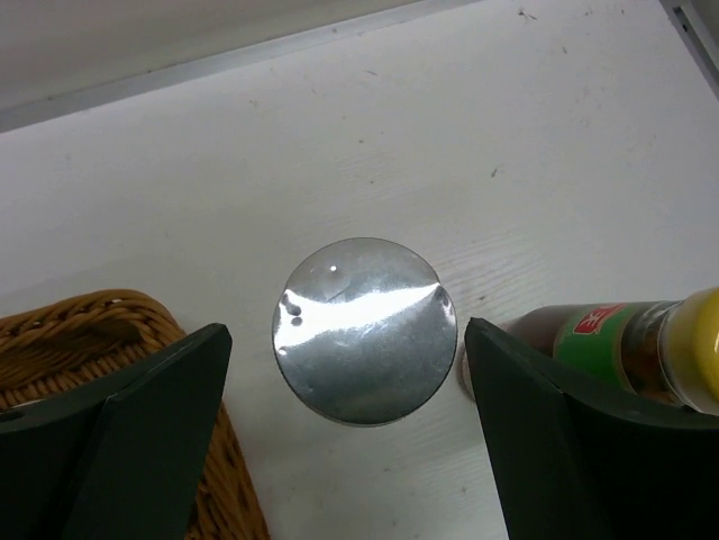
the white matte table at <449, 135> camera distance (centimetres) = 31.8
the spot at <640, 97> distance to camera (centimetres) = 33.1
